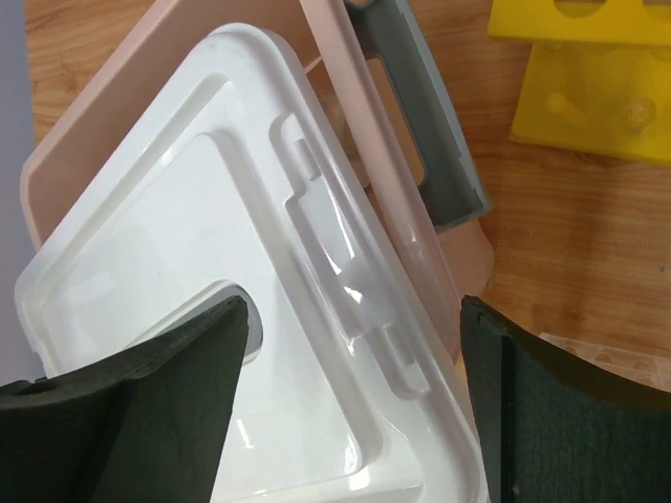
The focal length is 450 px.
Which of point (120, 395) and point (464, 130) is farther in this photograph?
point (464, 130)

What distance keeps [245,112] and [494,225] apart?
0.181 metres

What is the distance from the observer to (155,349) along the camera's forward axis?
100mm

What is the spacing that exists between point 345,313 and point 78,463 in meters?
0.100

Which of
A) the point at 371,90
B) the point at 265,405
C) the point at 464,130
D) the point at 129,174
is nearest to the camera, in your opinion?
the point at 371,90

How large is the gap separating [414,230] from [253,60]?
8.4 centimetres

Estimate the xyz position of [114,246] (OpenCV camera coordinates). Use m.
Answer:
(-0.115, -0.003, 0.245)

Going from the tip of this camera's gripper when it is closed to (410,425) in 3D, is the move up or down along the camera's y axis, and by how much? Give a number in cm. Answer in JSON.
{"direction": "down", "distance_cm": 4.0}

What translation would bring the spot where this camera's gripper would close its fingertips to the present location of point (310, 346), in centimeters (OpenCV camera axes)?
(-1.5, 1.6, 1.9)

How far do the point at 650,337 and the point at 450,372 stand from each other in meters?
0.168

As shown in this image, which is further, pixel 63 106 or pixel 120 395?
pixel 63 106

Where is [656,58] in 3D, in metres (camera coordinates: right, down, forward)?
(0.161, -0.097, 0.211)

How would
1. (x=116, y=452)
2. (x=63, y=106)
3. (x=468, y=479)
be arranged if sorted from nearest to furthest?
(x=116, y=452) < (x=468, y=479) < (x=63, y=106)

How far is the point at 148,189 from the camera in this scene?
220 mm

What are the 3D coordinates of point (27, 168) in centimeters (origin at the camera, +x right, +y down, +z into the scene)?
(-21.9, -6.0, 33.8)

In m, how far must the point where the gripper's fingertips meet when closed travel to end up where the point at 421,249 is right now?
0.032

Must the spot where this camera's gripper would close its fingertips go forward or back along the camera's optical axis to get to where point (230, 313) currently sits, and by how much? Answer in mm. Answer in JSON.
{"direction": "back", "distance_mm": 19}

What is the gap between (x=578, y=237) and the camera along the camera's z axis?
255mm

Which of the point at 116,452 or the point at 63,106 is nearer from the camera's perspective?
the point at 116,452

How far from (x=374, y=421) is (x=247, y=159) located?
4.26 inches

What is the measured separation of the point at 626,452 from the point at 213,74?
0.176 meters

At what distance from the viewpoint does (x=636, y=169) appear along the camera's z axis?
0.766ft

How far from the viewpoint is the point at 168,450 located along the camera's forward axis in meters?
0.093

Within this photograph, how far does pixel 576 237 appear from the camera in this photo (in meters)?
0.256

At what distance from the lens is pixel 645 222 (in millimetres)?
234

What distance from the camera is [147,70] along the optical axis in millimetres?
259

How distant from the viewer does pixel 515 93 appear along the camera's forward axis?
266 mm
